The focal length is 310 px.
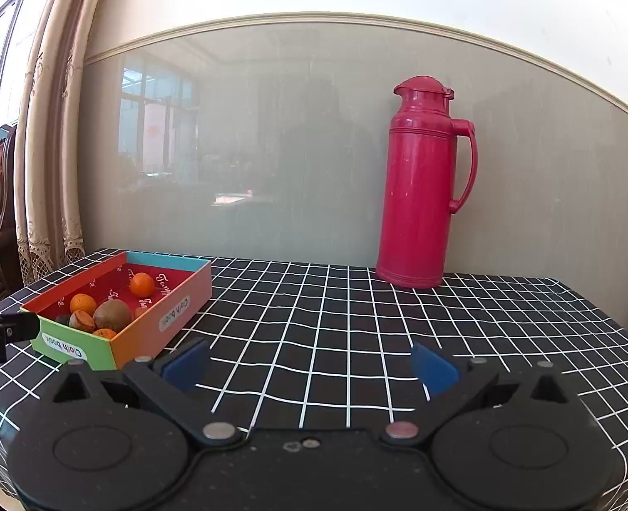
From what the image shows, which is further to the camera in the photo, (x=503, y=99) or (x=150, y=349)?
(x=503, y=99)

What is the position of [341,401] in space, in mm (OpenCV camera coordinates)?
(26, 133, 261)

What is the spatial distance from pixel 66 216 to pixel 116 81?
0.38 metres

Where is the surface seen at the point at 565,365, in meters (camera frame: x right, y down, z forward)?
(0.331, 0.140, 0.286)

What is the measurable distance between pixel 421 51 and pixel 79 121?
90.0cm

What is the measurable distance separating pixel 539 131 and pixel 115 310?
0.87m

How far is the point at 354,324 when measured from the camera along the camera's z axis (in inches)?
16.06

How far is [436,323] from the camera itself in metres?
0.41

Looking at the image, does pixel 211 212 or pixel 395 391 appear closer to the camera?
pixel 395 391

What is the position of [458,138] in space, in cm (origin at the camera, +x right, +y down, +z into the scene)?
(30.6, -25.1, 57.6)

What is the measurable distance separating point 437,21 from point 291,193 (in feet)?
1.75

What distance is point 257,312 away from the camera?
42.2cm

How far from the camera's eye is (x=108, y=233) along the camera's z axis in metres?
0.71

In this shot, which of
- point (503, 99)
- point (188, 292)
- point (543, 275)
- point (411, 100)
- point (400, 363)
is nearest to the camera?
point (400, 363)

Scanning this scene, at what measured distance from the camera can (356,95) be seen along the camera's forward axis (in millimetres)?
579

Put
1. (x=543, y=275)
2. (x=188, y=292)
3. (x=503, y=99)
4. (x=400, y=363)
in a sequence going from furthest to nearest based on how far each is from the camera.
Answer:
(x=543, y=275) → (x=503, y=99) → (x=188, y=292) → (x=400, y=363)

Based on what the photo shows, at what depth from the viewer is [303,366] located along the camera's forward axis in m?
0.31

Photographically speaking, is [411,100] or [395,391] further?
[411,100]

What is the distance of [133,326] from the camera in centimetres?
25.3

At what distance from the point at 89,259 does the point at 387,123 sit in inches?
28.33

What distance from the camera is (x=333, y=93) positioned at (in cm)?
58.2

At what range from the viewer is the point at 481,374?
0.07 meters

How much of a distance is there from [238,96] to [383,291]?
19.80 inches
